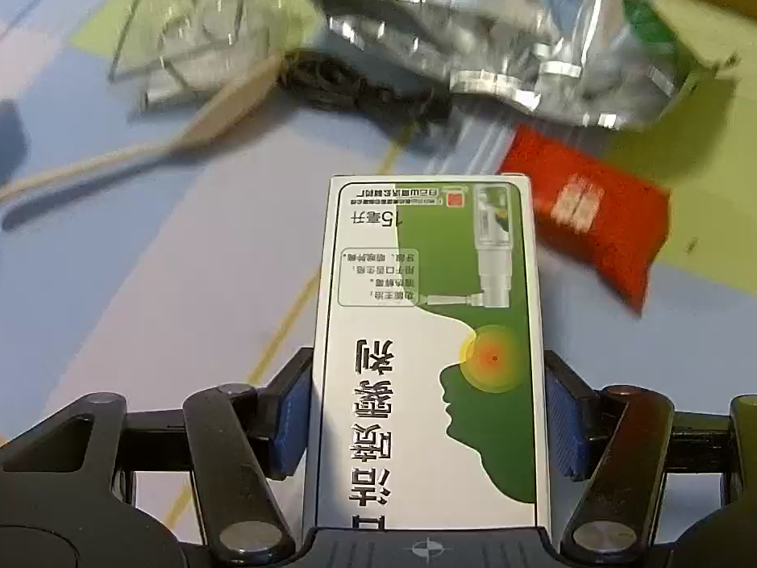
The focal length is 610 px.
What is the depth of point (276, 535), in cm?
5.9
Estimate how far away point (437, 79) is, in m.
0.236
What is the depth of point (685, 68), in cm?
19.8
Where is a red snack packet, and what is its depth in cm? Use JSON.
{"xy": [600, 215], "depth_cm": 19.4}
